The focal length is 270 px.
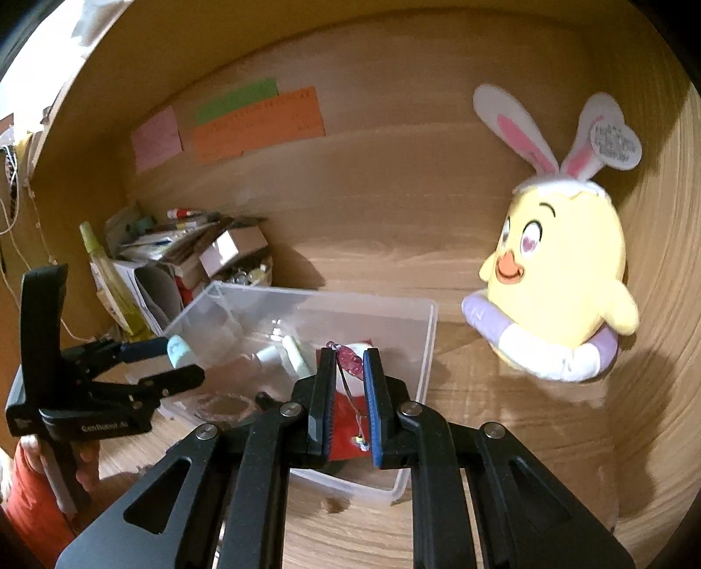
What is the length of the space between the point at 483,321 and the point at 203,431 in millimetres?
201

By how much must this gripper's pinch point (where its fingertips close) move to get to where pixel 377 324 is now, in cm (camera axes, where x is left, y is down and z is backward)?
(-2.9, -0.5, -12.6)

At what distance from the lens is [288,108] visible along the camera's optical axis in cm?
26.5

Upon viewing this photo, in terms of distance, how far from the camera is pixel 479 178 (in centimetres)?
25.3

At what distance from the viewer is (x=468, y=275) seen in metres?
0.327

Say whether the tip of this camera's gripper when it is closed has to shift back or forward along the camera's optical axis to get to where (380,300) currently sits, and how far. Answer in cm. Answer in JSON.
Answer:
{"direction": "forward", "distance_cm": 10.9}

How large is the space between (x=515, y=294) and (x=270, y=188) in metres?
0.313

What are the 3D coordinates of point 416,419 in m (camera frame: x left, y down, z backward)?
(-0.021, 0.038, -0.071)

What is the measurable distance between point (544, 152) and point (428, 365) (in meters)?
0.219

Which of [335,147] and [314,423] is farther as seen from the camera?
[335,147]

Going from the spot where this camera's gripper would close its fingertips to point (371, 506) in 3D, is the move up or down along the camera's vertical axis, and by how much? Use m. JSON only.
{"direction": "down", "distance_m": 0.123}

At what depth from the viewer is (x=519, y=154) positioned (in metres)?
0.210

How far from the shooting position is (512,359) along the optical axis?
6.60 inches

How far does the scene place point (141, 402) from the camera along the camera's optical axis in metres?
0.124

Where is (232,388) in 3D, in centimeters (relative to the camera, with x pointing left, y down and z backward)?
(11.6, 10.0, -25.0)

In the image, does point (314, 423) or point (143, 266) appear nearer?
point (314, 423)

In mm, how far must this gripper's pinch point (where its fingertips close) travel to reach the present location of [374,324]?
130

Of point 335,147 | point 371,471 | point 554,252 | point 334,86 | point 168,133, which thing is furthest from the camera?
point 168,133

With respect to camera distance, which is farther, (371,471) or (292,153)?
(292,153)

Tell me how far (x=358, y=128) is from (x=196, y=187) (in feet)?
0.897

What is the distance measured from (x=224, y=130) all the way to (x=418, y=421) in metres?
0.393

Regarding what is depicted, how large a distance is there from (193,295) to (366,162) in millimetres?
296

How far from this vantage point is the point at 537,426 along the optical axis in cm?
17.0

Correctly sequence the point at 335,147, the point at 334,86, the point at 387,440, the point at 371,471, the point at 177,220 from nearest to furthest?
the point at 387,440
the point at 371,471
the point at 334,86
the point at 335,147
the point at 177,220

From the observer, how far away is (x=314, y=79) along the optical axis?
0.775 feet

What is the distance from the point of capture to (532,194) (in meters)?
0.172

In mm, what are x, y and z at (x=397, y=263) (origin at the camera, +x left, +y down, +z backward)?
(-68, -36, -350)
